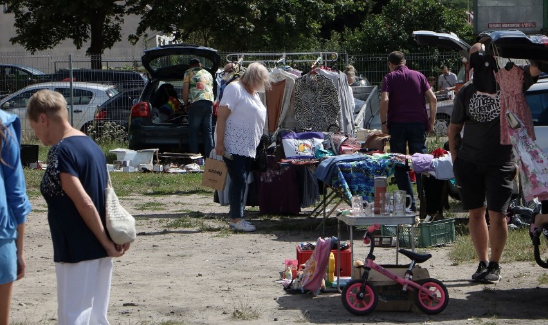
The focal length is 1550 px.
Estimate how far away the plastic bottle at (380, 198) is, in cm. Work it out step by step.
Opposite edges: (380, 176), (380, 214)
Physical size ≈ 30.0 cm
Apparent size = 214 − 176 = 38 px
Distance = focal length × physical size ÷ apparent size = 1550 × 30.0 ÷ 38 = 1223.7 cm
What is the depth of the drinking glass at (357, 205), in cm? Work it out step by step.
Opposite edges: (356, 195), (358, 216)
Physical size ≈ 16.6 cm
Apparent size = √((358 − 356)² + (216 − 195)²) = 21 px
Distance = focal length × physical size ÷ apparent size = 1550 × 16.6 ÷ 21 = 1225.2 cm
